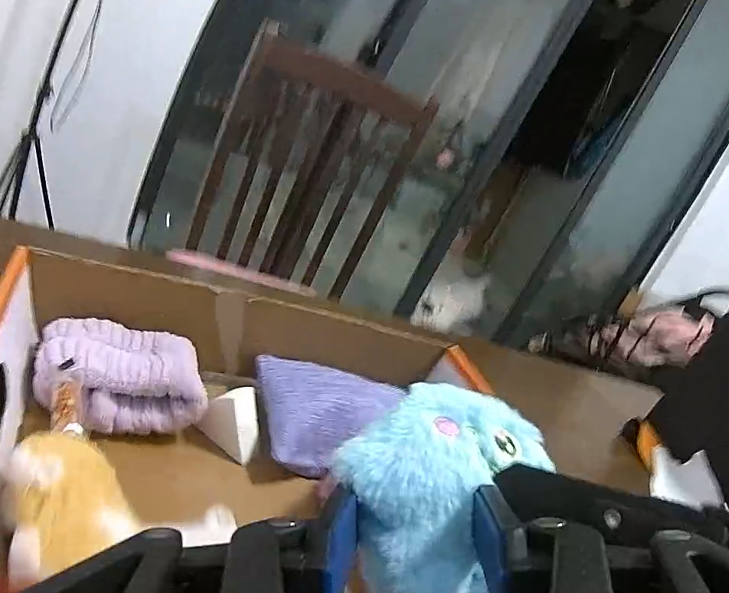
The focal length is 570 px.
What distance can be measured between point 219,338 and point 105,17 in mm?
1477

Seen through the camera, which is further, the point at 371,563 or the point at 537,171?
the point at 537,171

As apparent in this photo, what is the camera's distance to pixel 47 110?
145.0 centimetres

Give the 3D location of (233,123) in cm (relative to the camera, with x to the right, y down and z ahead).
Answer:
(-25.6, -33.6, 105.8)

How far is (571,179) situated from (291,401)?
227.7 cm

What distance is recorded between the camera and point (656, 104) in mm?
2148

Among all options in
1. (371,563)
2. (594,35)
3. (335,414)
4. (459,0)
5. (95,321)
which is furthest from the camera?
(594,35)

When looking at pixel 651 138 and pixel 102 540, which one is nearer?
pixel 102 540

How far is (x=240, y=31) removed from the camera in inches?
65.71

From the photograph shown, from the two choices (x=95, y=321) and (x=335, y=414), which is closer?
(x=95, y=321)

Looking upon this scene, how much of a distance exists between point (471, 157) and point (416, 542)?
210.5 cm

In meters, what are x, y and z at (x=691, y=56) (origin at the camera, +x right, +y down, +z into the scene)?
(1.388, -1.102, 2.064)

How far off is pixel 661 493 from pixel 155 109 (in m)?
1.635

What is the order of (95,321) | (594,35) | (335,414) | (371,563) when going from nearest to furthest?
(371,563), (95,321), (335,414), (594,35)

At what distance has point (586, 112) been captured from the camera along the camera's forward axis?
2274 mm

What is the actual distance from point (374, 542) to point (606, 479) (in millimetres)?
466

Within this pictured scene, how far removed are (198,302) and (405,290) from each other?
198.1 centimetres

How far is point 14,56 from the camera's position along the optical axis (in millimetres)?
1345

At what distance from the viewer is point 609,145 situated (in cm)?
220.5

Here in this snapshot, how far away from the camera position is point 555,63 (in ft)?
6.434

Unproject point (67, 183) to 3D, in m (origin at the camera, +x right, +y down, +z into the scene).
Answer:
(-0.932, -0.372, 1.610)

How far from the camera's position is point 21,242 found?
42.8 centimetres

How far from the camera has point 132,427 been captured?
299 millimetres
